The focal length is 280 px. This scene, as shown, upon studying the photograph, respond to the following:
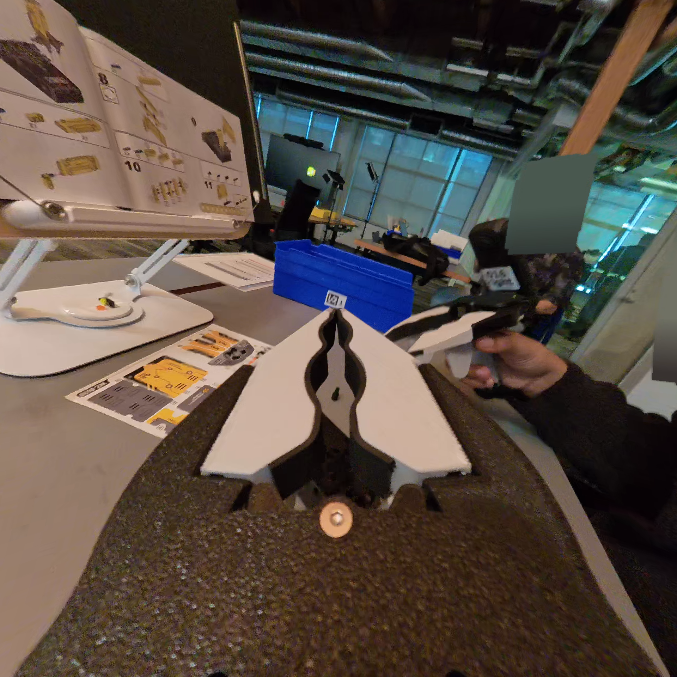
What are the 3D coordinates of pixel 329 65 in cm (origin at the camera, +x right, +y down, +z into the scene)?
(-13.8, -436.1, 453.6)

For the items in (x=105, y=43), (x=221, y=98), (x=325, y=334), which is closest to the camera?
(x=325, y=334)

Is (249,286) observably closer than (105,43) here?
No

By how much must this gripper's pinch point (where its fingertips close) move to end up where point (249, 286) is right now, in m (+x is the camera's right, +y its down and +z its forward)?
(-0.186, -0.094, 0.441)

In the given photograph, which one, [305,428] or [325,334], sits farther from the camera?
[325,334]

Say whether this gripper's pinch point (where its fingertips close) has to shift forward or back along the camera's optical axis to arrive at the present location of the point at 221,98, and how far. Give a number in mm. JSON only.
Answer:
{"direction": "forward", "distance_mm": 194}

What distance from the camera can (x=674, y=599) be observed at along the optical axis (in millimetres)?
200

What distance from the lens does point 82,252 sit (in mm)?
2266

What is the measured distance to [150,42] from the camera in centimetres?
26.0

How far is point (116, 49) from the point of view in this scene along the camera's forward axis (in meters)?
0.233

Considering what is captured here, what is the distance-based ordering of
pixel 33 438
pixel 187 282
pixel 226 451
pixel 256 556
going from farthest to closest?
1. pixel 187 282
2. pixel 33 438
3. pixel 226 451
4. pixel 256 556

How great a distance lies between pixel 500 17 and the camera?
9.683 ft

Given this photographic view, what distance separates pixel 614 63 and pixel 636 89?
1.237 metres

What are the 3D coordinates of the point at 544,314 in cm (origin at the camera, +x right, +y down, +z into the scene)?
(171.5, -19.8, 236.4)

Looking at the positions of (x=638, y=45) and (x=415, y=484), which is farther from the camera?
(x=638, y=45)

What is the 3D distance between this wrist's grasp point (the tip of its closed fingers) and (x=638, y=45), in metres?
3.378

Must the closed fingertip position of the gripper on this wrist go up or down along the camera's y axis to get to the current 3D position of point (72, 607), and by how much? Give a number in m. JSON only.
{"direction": "down", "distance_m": 0.059}

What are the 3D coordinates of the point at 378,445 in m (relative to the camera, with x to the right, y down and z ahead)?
(0.010, 0.026, 0.069)

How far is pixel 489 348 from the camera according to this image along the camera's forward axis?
11.38 inches

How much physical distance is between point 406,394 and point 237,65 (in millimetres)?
498

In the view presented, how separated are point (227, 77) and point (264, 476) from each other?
478 millimetres

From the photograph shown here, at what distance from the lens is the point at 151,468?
0.064 m

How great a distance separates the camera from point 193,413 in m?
0.078

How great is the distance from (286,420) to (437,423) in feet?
0.131

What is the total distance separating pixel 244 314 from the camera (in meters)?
0.461

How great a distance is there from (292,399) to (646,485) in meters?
0.433

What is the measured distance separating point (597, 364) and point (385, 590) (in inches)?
160.31
